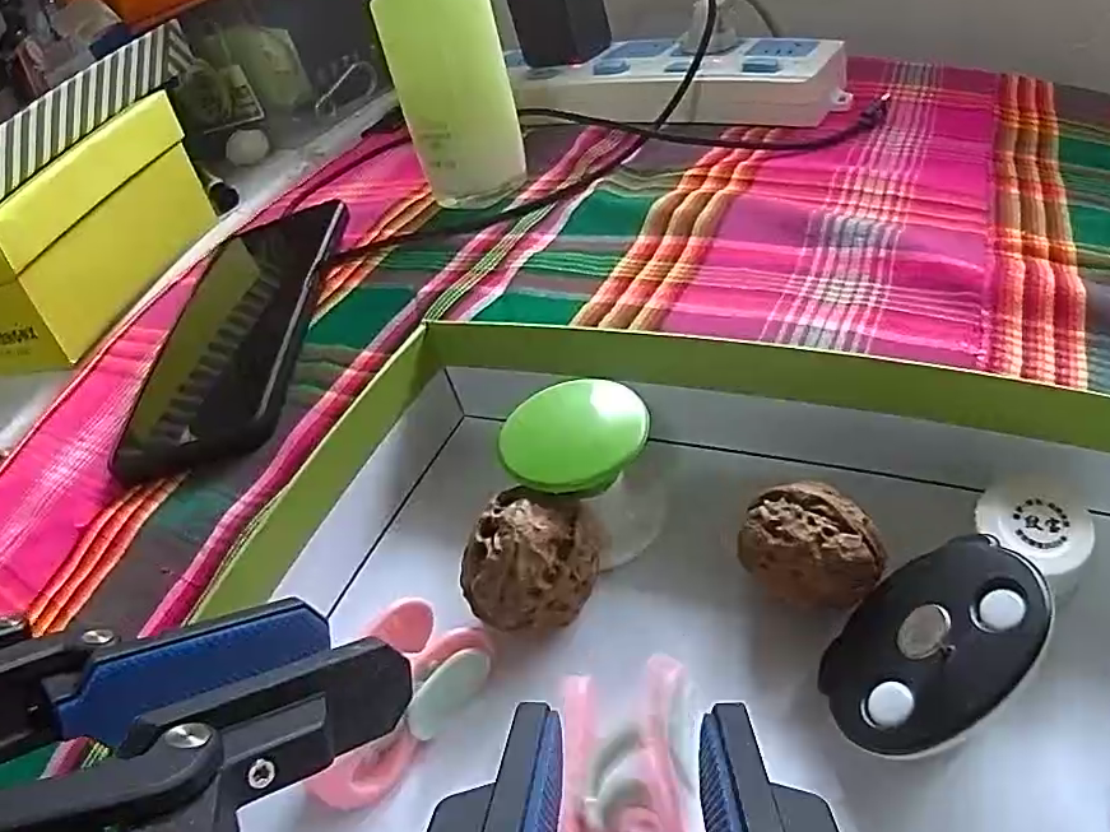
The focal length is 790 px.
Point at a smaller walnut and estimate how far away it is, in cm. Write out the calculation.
Pixel: (813, 545)
Opposite edges: (757, 493), (863, 598)
Apparent span = √((863 - 757)² + (598 - 493)²) = 149 px
Physical span ≈ 3.0 cm
Depth = focal length · physical span / apparent span = 790 · 3.0 / 149 = 15.9 cm
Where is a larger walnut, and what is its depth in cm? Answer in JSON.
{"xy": [533, 558], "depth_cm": 15.4}
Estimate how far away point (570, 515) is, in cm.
16.2
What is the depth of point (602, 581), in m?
0.177
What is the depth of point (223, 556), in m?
0.211
